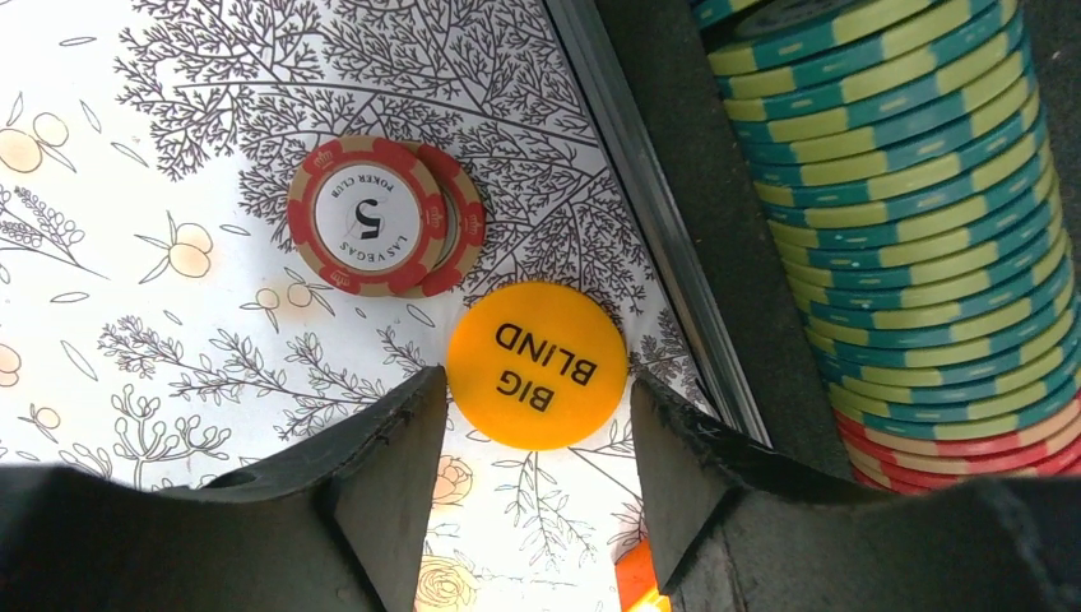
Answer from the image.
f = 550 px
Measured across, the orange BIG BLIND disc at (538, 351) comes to 4.8 cm.
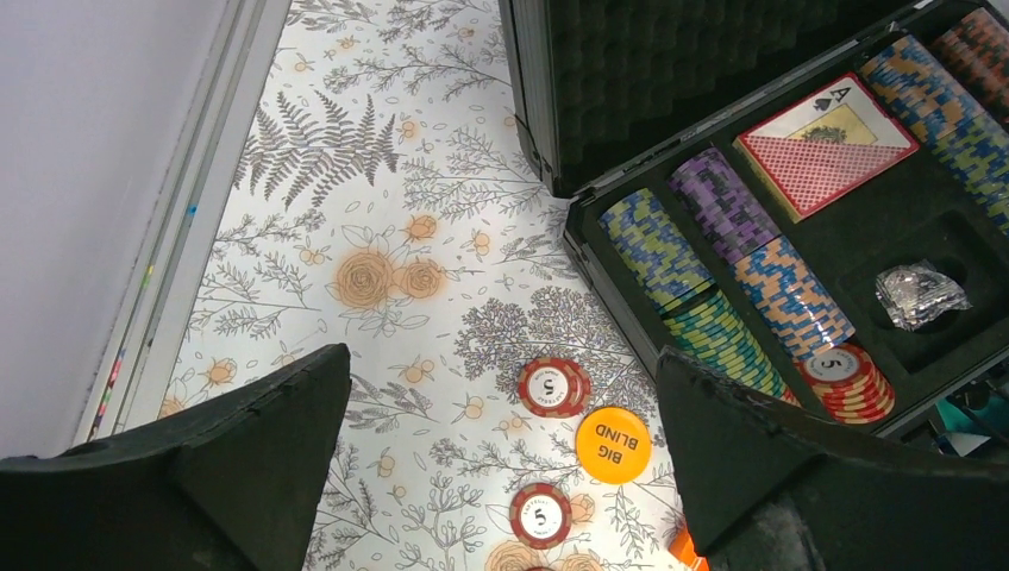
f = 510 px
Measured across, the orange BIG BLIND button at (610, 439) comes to 4.9 cm.
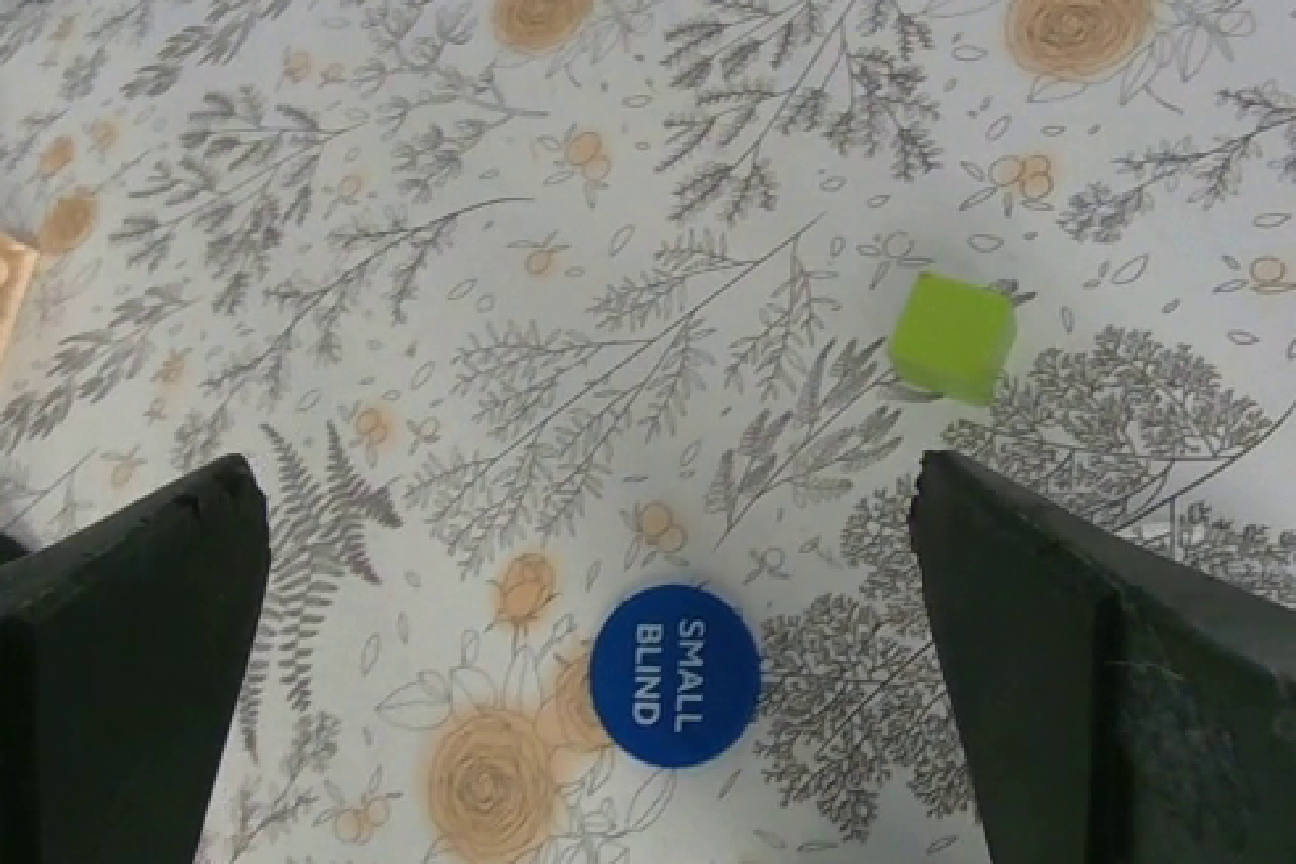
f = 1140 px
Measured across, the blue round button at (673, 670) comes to 4.8 cm.
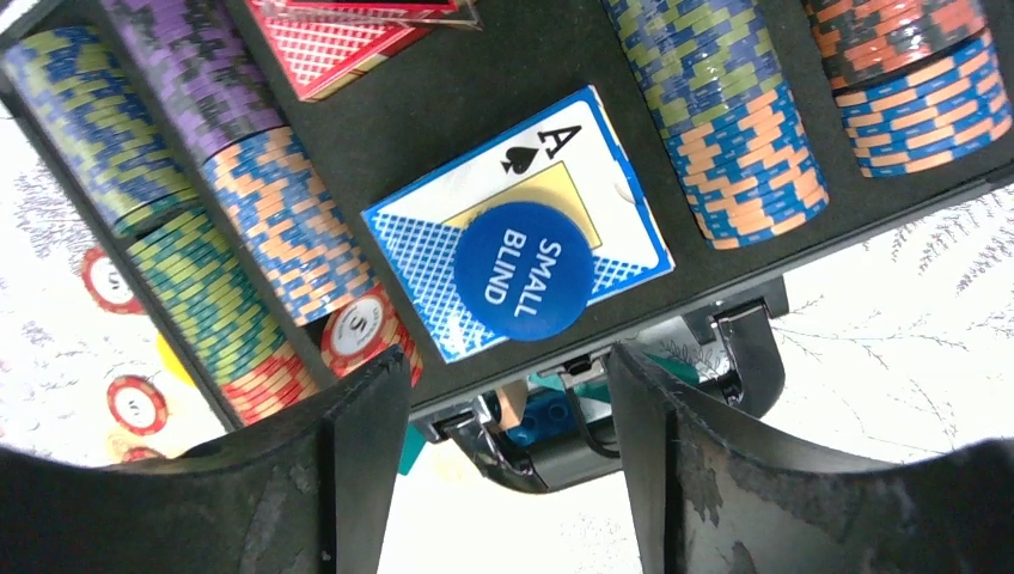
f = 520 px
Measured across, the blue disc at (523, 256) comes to 4.9 cm.
